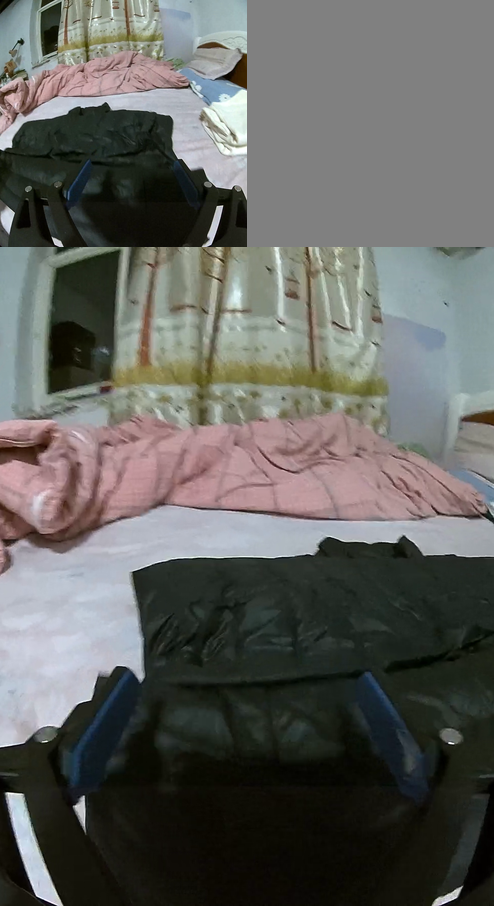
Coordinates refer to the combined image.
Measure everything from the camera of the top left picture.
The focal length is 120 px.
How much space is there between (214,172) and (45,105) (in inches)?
33.46

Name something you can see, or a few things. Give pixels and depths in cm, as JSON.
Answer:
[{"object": "blue flowered pillow", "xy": [214, 89], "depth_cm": 44.4}]

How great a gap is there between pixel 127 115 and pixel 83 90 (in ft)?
1.373

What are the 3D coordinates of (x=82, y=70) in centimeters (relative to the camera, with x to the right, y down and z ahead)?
(-30.2, -38.0, 74.7)

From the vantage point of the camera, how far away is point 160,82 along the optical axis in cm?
59.1

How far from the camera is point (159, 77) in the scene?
0.583 meters

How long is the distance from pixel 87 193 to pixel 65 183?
93mm

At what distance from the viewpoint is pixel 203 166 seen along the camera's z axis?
205 millimetres

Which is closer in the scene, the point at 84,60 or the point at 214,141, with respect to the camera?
the point at 214,141

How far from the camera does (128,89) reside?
0.582 meters

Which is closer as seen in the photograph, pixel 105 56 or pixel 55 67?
pixel 55 67

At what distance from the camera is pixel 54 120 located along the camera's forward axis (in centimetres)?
36.2

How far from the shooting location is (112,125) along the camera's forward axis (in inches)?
11.73

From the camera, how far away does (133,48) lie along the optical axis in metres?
1.103

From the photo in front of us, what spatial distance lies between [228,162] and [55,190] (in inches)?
13.22

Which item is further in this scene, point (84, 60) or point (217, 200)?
point (84, 60)

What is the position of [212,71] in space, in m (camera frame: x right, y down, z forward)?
(0.561, -0.345, 0.536)

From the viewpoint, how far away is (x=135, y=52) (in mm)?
787
